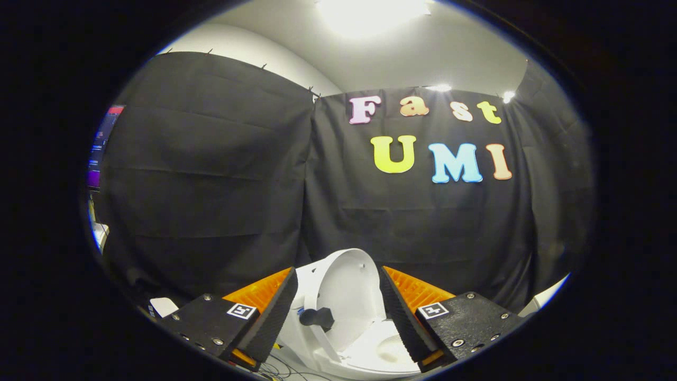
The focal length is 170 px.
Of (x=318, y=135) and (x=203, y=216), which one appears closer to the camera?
(x=203, y=216)

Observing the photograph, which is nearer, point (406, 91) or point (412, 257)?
point (412, 257)

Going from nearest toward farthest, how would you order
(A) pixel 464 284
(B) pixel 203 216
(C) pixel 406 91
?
(B) pixel 203 216 < (A) pixel 464 284 < (C) pixel 406 91

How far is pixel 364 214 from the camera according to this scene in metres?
1.075

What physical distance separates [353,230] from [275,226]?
48.4 centimetres

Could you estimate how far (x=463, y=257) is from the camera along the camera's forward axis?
800 millimetres

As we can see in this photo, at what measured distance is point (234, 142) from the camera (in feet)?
2.677

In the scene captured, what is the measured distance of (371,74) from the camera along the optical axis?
2.030 m

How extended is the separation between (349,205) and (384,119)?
78.1 centimetres

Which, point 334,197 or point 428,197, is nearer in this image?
point 428,197

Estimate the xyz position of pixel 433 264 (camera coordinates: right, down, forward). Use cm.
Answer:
(53.4, 45.5, 86.1)

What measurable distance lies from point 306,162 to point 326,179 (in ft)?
0.785

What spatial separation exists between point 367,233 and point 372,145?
687mm

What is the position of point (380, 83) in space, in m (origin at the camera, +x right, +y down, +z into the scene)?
(0.608, -2.146, 2.220)

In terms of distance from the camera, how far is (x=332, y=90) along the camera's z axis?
2266 mm

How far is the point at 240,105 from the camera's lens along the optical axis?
0.835 m

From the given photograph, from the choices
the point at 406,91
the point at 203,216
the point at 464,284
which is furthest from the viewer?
the point at 406,91

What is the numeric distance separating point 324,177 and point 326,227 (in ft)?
1.298

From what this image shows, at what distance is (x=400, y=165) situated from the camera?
106.0 cm

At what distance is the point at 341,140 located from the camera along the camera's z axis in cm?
123.4

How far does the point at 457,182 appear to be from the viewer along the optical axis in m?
0.905

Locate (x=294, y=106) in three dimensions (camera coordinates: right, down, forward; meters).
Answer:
(-0.410, -0.877, 1.231)

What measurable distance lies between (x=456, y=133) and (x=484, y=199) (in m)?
0.551
